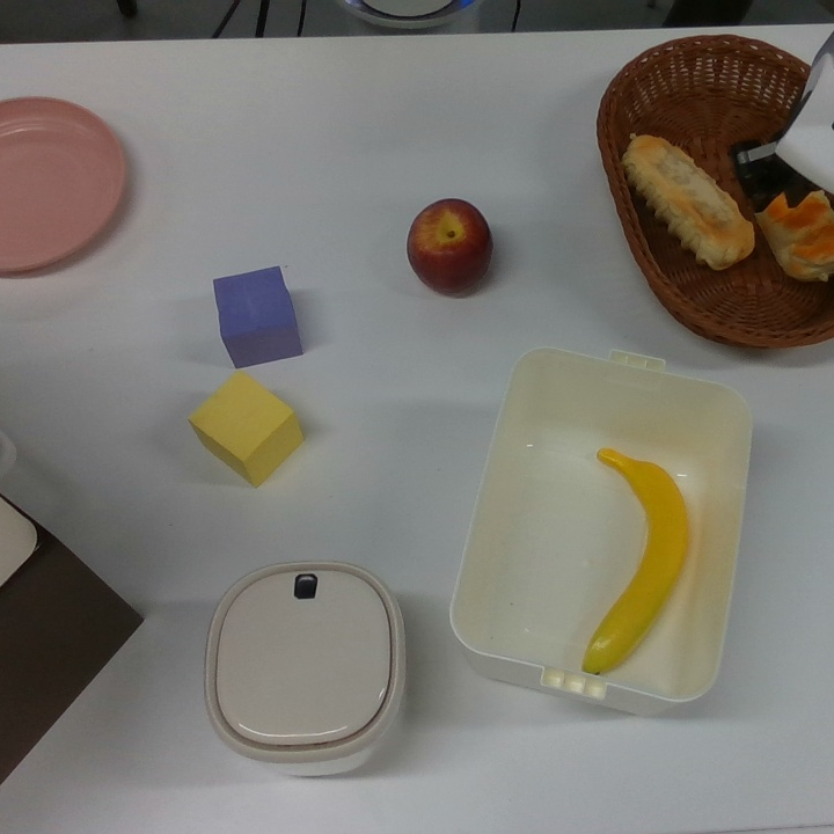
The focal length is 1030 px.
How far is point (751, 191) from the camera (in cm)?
82.5
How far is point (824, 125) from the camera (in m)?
0.665
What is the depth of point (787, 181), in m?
0.803
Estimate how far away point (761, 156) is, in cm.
77.9
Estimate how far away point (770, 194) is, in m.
0.836
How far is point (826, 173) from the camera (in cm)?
66.7
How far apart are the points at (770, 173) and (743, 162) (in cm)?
6.8
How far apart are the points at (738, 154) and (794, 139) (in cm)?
11.9
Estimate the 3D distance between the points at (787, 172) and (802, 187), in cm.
6.4
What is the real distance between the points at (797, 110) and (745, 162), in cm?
5.7
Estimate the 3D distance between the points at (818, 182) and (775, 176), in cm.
14.5
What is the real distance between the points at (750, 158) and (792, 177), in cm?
4.1
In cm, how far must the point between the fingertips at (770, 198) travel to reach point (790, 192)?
1.7
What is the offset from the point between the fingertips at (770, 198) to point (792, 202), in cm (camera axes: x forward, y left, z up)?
-1.0, -1.6, -0.5
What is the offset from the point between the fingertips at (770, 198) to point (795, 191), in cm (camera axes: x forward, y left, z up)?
-1.6, -1.6, 0.2
